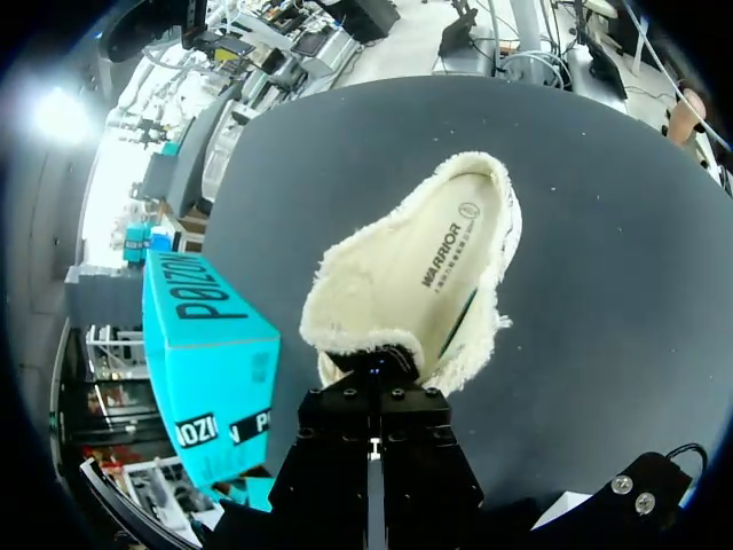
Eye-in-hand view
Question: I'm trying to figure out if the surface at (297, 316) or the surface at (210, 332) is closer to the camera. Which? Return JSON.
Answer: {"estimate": "surface at (210, 332)"}

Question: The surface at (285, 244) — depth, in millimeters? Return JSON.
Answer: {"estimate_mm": 306}

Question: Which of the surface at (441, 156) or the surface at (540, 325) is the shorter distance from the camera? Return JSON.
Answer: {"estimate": "surface at (540, 325)"}

